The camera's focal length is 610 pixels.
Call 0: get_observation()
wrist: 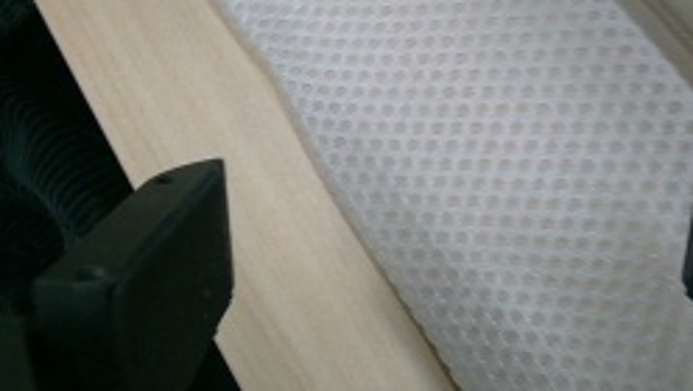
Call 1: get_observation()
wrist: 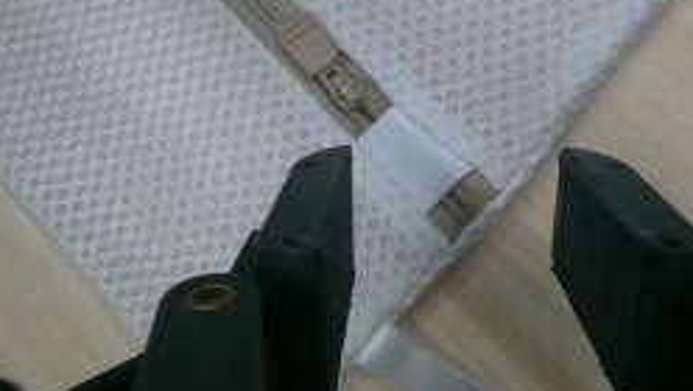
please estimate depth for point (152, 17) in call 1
16.7 cm.
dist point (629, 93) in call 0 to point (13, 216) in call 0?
19.5 cm.
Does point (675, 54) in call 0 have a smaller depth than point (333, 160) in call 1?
No.
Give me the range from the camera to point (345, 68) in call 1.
15.4 cm.
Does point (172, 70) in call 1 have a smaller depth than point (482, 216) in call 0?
No.
